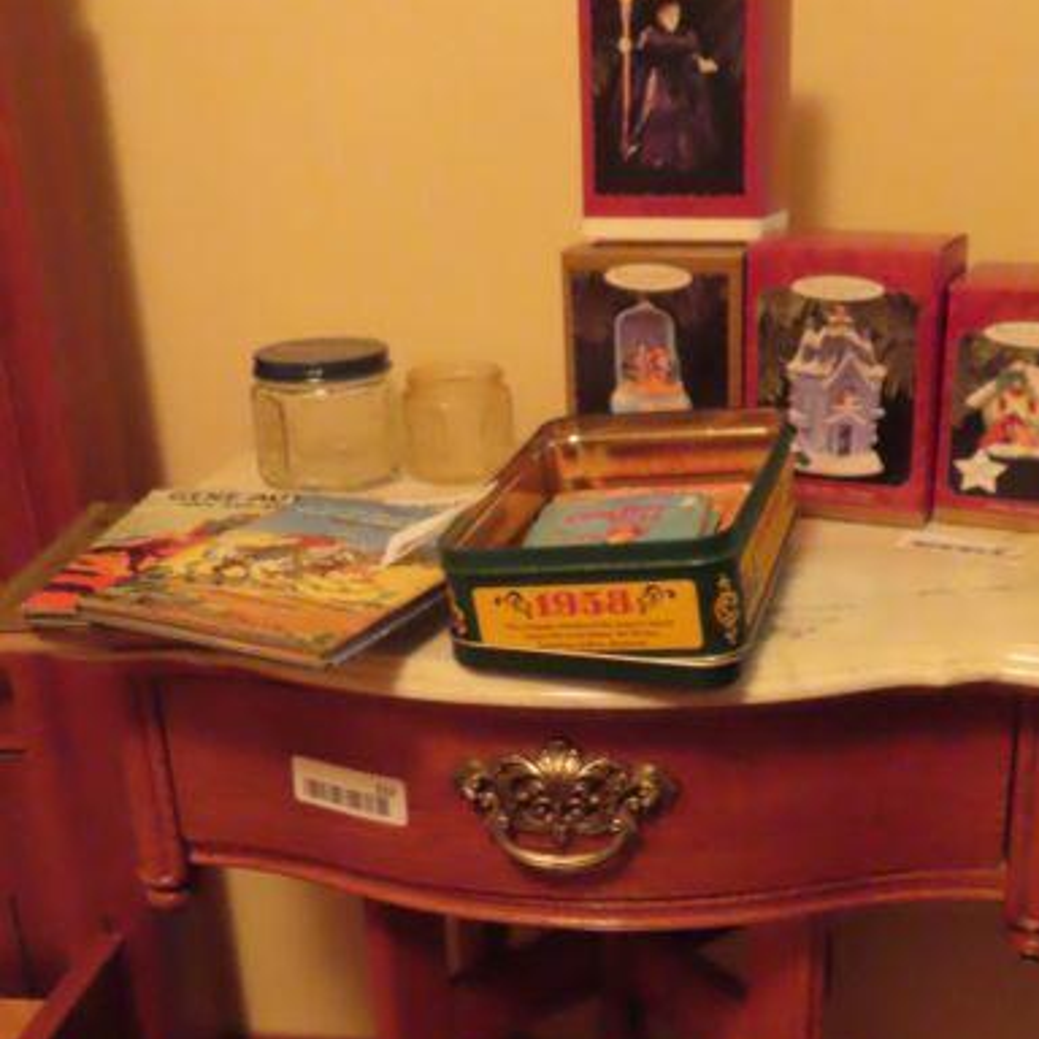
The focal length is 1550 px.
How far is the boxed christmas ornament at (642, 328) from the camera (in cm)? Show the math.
Edges: (563, 328), (743, 328)
Physical span ≈ 10.9 cm
Span in pixels = 743 - 563 = 180 px
Depth = focal length × physical span / span in pixels = 1550 × 10.9 / 180 = 93.9 cm
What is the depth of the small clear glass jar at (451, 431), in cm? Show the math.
Edges: (458, 362), (458, 486)
Physical span ≈ 8.3 cm
Span in pixels = 486 - 362 = 124 px
Depth = focal length × physical span / span in pixels = 1550 × 8.3 / 124 = 103.8 cm
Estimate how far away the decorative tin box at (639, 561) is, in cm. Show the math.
Edges: (442, 546), (790, 546)
Physical span ≈ 16.6 cm
Span in pixels = 790 - 442 = 348 px
Depth = focal length × physical span / span in pixels = 1550 × 16.6 / 348 = 73.9 cm
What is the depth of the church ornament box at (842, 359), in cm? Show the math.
Edges: (855, 235), (855, 518)
Physical span ≈ 17.0 cm
Span in pixels = 518 - 235 = 283 px
Depth = focal length × physical span / span in pixels = 1550 × 17.0 / 283 = 93.1 cm
